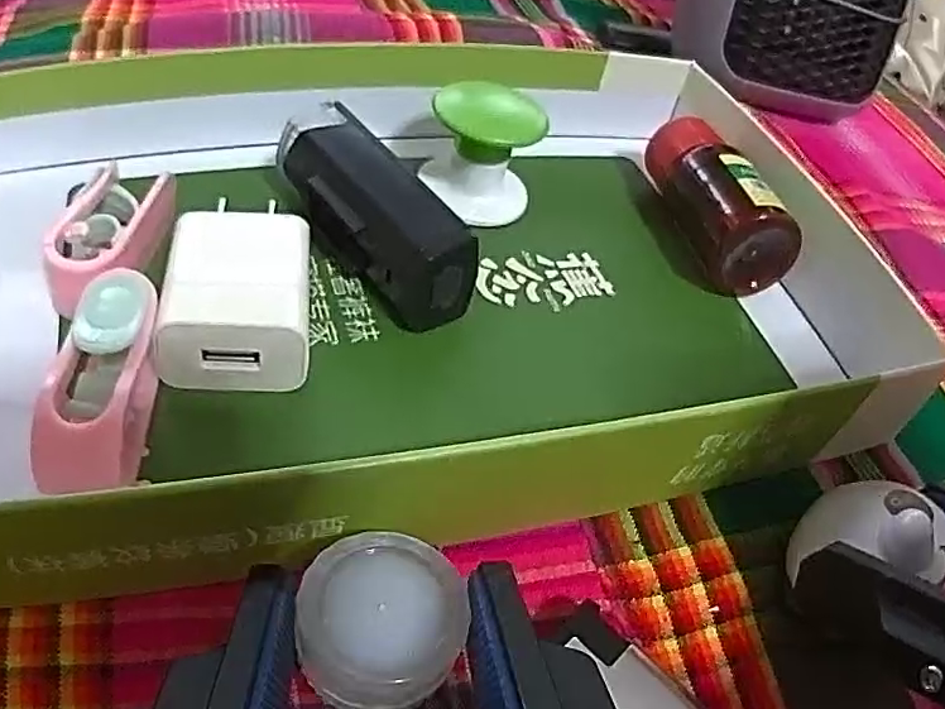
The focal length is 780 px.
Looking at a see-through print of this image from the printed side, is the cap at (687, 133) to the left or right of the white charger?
Right

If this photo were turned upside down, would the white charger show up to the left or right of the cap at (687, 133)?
Right

